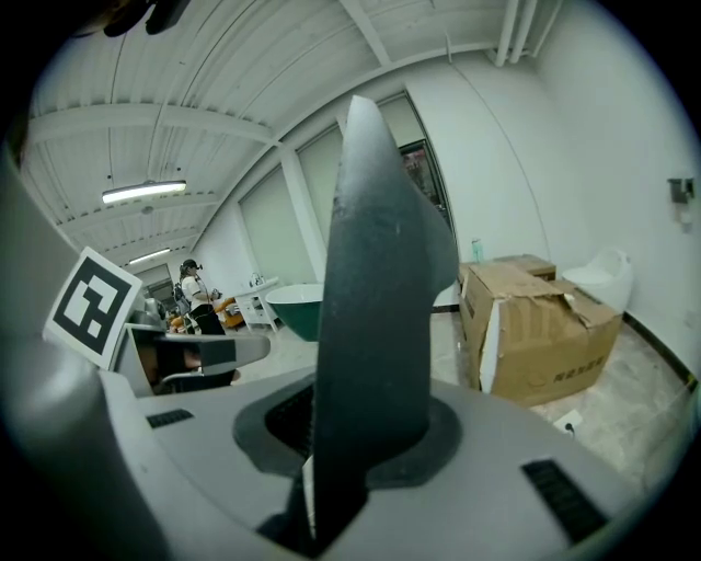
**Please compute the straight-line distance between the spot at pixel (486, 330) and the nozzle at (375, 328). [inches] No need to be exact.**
29 in

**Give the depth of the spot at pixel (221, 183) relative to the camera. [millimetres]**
2387 mm

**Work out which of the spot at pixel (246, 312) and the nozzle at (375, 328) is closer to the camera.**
The nozzle at (375, 328)

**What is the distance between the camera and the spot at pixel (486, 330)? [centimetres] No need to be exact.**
54 cm

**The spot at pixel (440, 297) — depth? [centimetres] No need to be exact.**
166 cm

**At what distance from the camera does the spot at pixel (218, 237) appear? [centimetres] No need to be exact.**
330 cm

